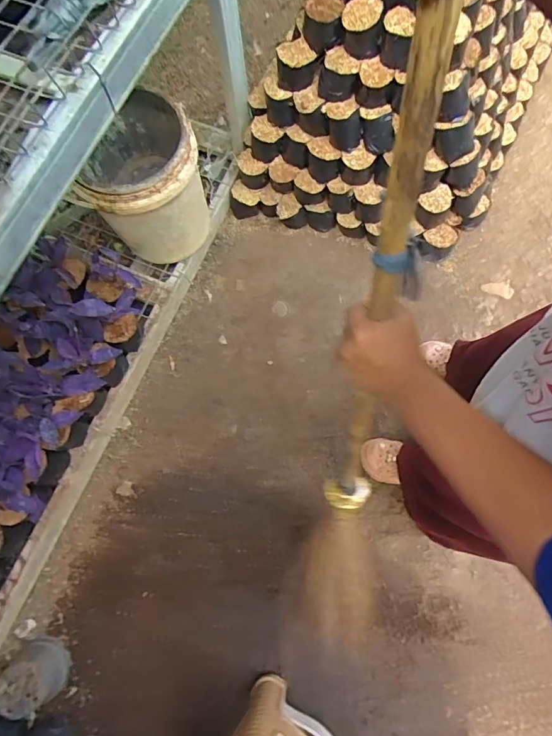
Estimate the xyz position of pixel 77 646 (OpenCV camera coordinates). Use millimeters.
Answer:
(-517, 723, 1207)

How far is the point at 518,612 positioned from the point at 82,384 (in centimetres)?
126.1

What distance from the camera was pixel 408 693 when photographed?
1.123 metres

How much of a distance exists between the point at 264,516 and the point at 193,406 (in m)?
0.376

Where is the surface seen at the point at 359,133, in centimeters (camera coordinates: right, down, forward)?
(22.1, -61.9, 110.5)

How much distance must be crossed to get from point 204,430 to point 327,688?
0.715 m

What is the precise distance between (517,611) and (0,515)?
4.259 ft

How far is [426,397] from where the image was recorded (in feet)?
1.356

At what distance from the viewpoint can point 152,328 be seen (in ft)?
4.307

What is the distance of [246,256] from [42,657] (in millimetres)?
1202

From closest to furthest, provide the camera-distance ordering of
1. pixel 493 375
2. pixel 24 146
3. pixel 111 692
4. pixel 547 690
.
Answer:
pixel 493 375 < pixel 24 146 < pixel 547 690 < pixel 111 692

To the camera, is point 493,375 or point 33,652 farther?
point 33,652

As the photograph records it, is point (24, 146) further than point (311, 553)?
No

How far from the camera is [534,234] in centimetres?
132.6

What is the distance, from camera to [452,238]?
1.276 m

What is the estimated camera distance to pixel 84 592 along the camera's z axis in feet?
4.084

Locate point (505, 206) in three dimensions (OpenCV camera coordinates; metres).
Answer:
(0.738, -0.521, 1.352)

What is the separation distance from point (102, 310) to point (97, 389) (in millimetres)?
214

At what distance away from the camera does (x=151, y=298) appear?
4.351 ft

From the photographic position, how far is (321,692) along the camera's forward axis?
1.118 meters

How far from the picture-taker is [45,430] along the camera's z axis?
1063 millimetres

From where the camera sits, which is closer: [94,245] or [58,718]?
[58,718]

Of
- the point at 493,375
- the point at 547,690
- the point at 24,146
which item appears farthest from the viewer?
the point at 547,690
